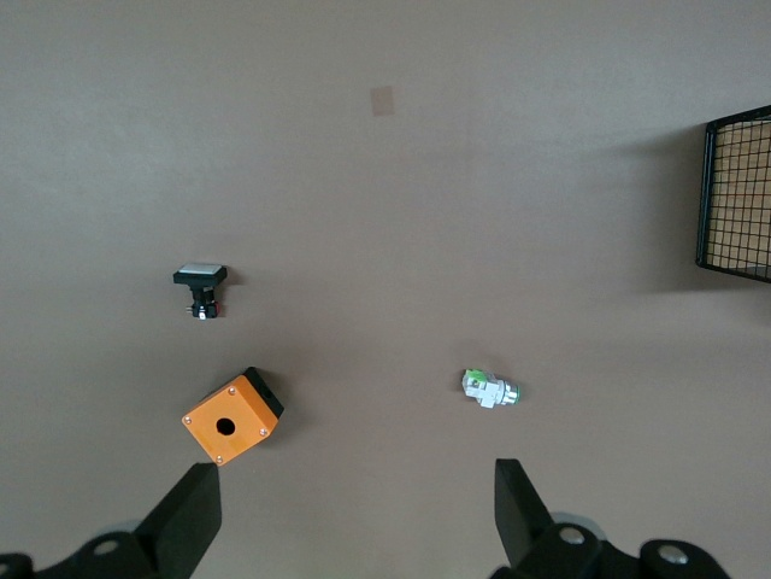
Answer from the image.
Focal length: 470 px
Teleop here, how wide is the orange box so I can set the jaws, in inches? Number only. 3.9
What distance separates the orange box from the camera, in inches? Number only. 20.5
